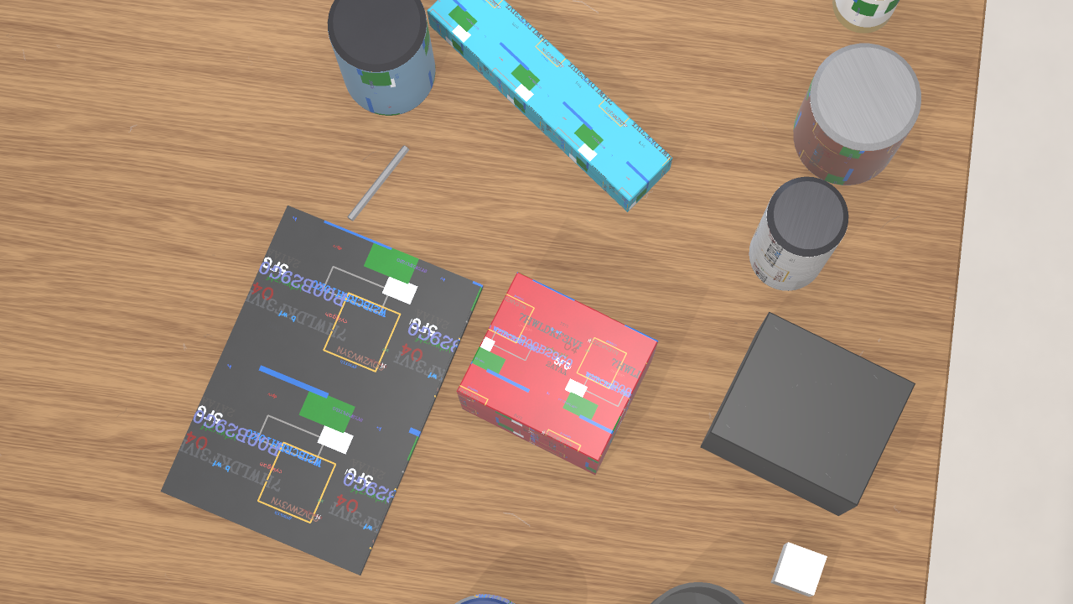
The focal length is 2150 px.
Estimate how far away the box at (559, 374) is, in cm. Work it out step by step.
Real size ~ 10.5 cm
Opposite edges: (484, 337), (627, 408)
Apparent size = sqrt((627 - 484)**2 + (408 - 337)**2) = 160 px
Depth = focal length * real size / apparent size = 2150 * 10.5 / 160 = 141.1 cm
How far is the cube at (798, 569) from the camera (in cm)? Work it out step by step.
Real size ~ 3.0 cm
Opposite edges: (791, 590), (806, 548)
Apparent size = sqrt((806 - 791)**2 + (590 - 548)**2) = 45 px
Depth = focal length * real size / apparent size = 2150 * 3.0 / 45 = 143.3 cm
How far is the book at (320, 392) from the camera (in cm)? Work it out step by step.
Real size ~ 21.8 cm
Opposite edges: (260, 533), (383, 244)
Apparent size = sqrt((383 - 260)**2 + (533 - 244)**2) = 314 px
Depth = focal length * real size / apparent size = 2150 * 21.8 / 314 = 149.3 cm
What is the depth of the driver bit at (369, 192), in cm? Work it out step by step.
Real size ~ 6.6 cm
Opposite edges: (349, 219), (406, 146)
Apparent size = sqrt((406 - 349)**2 + (219 - 146)**2) = 93 px
Depth = focal length * real size / apparent size = 2150 * 6.6 / 93 = 152.6 cm
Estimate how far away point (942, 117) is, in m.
1.540
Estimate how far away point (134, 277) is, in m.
1.524
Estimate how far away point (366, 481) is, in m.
1.488
